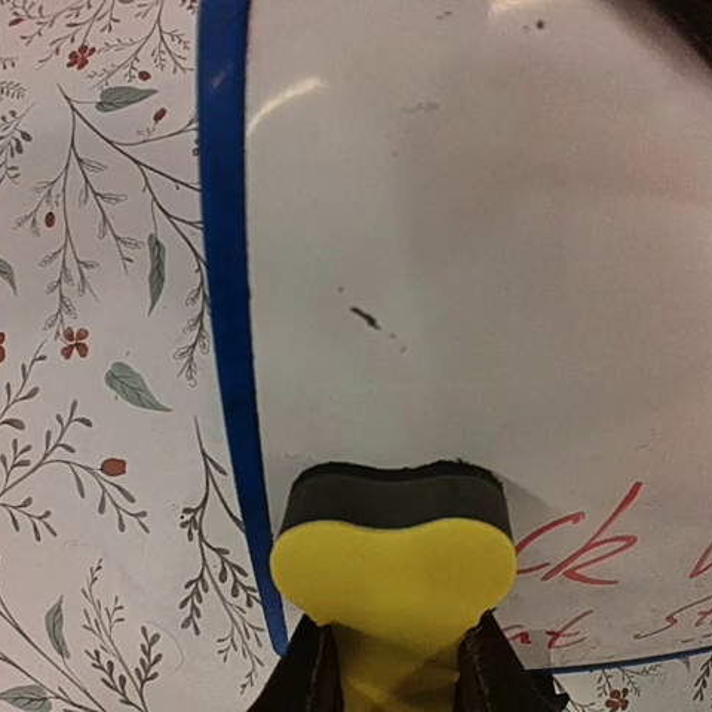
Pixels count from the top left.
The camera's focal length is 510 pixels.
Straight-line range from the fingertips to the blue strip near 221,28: 0.101 m.
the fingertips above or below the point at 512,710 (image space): Above.
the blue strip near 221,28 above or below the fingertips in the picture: Above.
